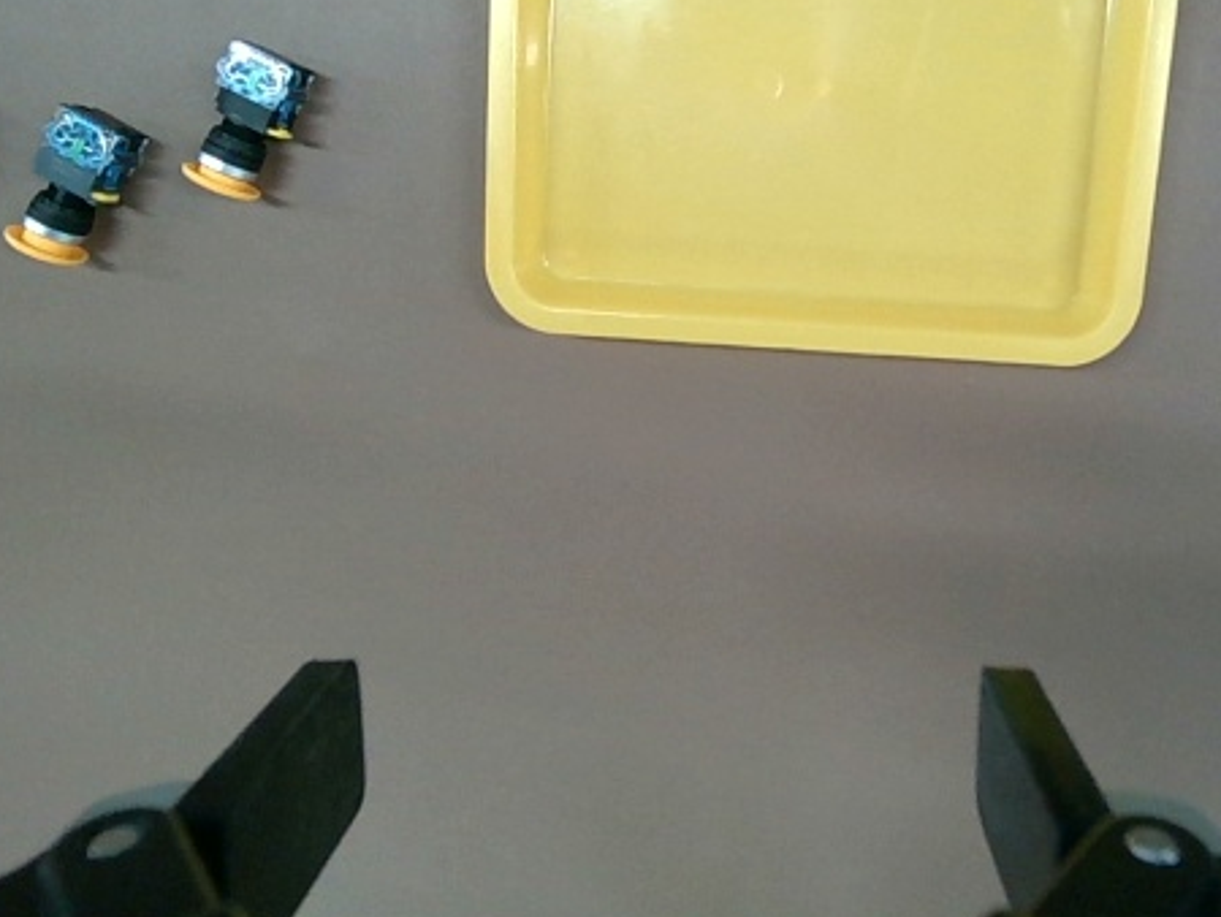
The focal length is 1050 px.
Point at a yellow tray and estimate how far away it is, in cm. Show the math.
Position in the image: (837, 74)
Edges: (490, 54), (1165, 97)
Size in pixels = √((1165 − 490)² + (97 − 54)²) = 676 px
Physical size ≈ 33.9 cm
Depth = focal length × physical size / size in pixels = 1050 × 33.9 / 676 = 52.7 cm
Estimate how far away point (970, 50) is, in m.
0.541
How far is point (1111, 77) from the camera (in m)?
0.539
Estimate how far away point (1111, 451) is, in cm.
57.2
